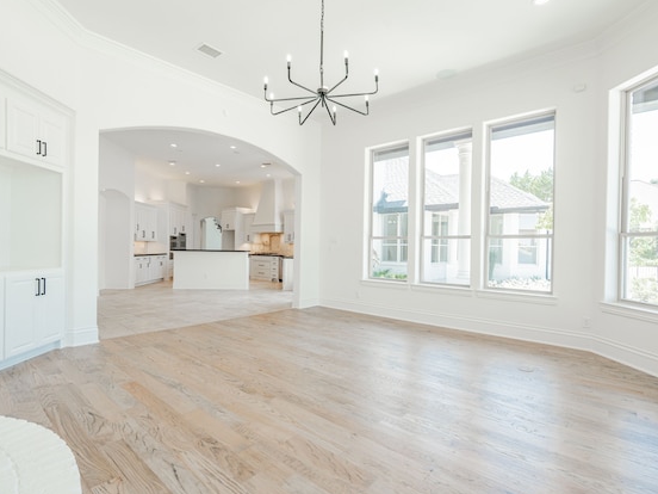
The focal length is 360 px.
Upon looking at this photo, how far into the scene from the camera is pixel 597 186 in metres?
3.99

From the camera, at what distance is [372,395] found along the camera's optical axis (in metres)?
2.79

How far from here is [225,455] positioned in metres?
1.98

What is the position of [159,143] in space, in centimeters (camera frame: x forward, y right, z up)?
(795, -371, 226)

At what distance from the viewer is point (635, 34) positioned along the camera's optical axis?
11.7 ft

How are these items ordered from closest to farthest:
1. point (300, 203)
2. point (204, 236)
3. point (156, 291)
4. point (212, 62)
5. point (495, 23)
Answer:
point (495, 23)
point (212, 62)
point (300, 203)
point (156, 291)
point (204, 236)

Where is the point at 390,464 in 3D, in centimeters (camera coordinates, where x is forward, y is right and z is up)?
(190, 33, -115)

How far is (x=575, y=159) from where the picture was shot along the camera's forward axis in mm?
4183

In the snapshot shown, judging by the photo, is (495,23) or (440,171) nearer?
(495,23)

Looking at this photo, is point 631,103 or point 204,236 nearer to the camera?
point 631,103

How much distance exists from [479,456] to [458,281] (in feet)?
11.7

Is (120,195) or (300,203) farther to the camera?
(120,195)

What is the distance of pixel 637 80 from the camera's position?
11.9ft

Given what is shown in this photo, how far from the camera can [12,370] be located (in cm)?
329

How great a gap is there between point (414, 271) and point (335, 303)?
170 cm

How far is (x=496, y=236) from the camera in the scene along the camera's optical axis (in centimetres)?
486

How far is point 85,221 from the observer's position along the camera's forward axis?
13.5 feet

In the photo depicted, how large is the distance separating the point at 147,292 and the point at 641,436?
345 inches

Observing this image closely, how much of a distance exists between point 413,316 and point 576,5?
417 cm

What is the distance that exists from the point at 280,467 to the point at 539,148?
4685mm

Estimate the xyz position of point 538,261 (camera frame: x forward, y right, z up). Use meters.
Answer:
(4.57, 2.68, -0.19)

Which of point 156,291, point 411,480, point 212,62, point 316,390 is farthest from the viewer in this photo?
point 156,291

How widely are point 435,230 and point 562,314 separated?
2.04 metres
